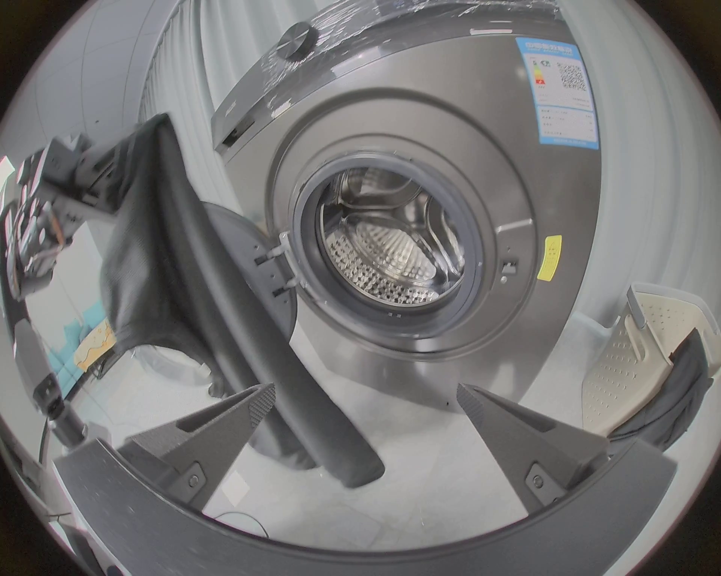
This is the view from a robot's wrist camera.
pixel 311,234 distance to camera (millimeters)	380
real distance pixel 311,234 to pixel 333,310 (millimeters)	174
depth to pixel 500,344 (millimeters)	262
